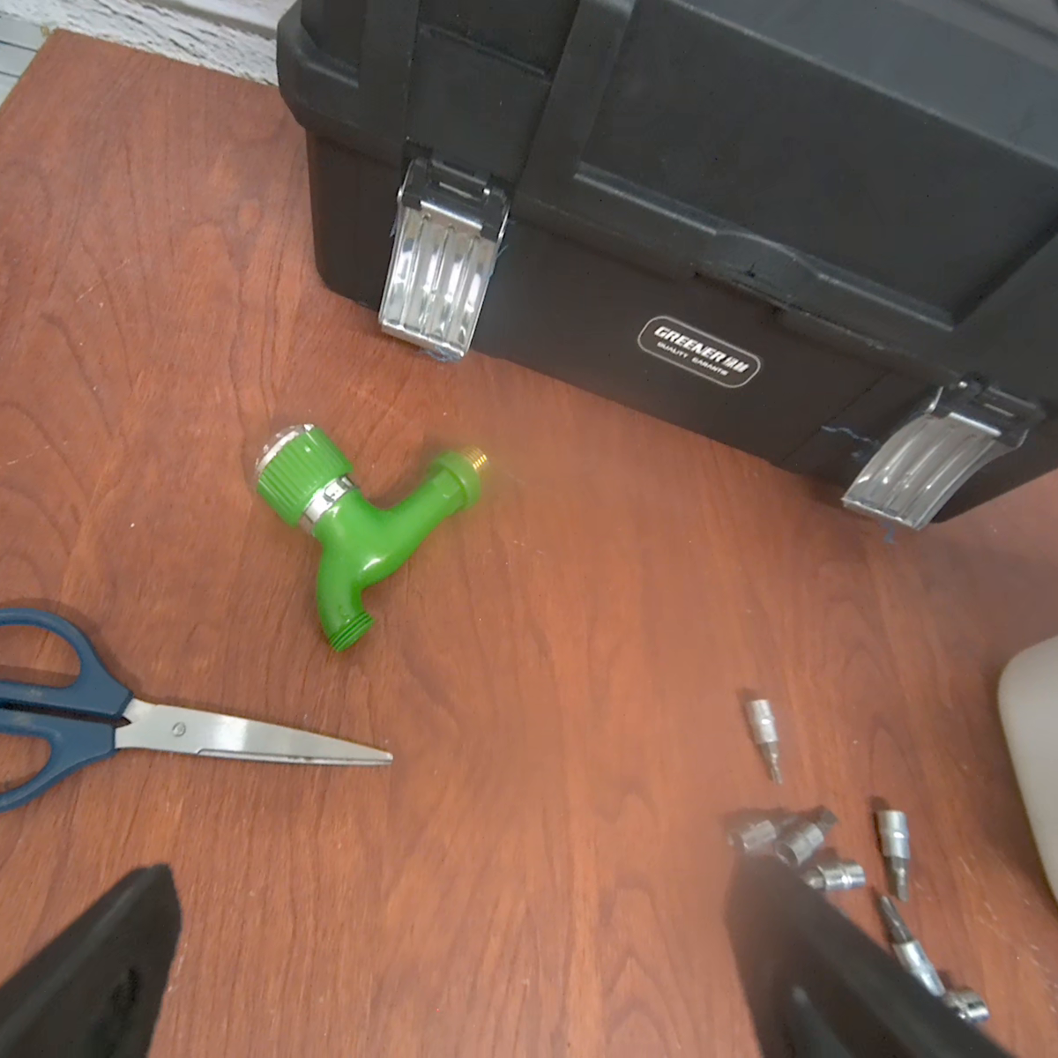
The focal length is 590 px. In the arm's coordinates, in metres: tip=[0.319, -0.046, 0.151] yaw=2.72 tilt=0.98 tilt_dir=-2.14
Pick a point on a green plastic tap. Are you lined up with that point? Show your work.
Green plastic tap: at (349, 523)
Spot straight below the gripper: (380, 885)
Gap right in the image ~ -0.023 m
Gap up in the image ~ 0.124 m
Image right, in the arm's axes = (cos(yaw), sin(yaw)) = (cos(2.72), sin(2.72)) = (-0.912, 0.409)
Image up, in the arm's axes = (-sin(yaw), cos(yaw)) = (-0.409, -0.912)
Move = gap right * image right + gap up * image up = -0.023 * (-0.912, 0.409) + 0.124 * (-0.409, -0.912) = (-0.030, -0.122) m
Goal = tip + move = (0.319, -0.046) + (-0.030, -0.122) = (0.289, -0.168) m
Length of the move = sqrt((-0.030)**2 + (-0.122)**2) = 0.126 m
Lined up (within 0.02 m)? 0.126 >= 0.02, so no
